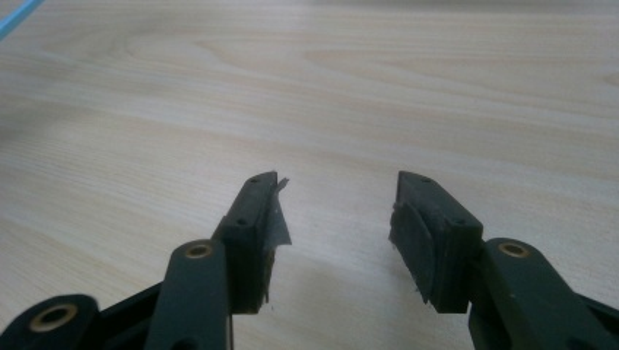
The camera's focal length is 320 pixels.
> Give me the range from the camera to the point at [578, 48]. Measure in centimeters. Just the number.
15.0
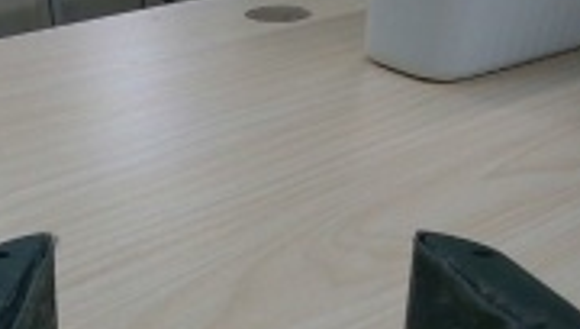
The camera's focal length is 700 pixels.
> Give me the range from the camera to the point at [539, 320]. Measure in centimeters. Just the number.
8.0
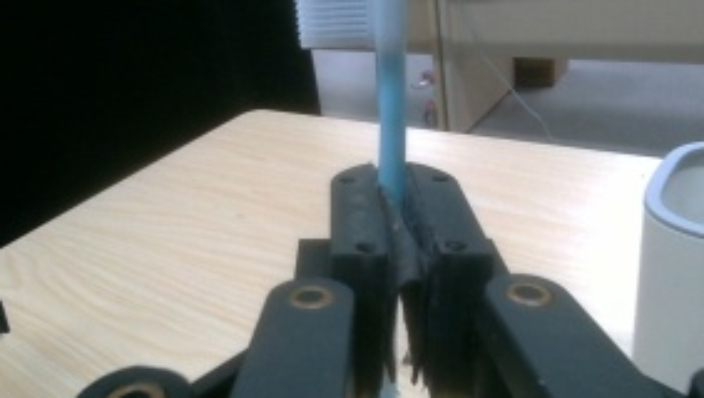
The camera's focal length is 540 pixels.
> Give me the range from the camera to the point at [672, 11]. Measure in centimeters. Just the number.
132.5
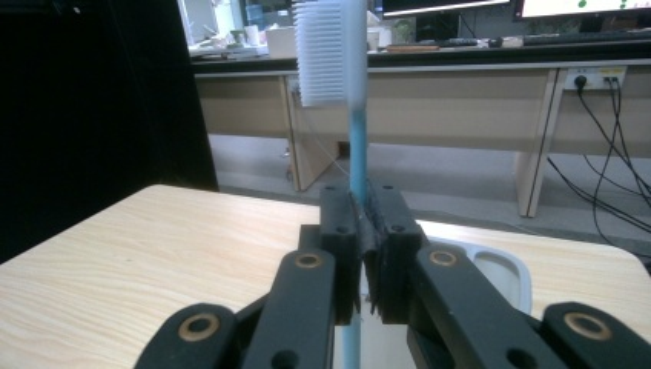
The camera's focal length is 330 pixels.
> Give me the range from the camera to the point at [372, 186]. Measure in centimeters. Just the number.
10.5
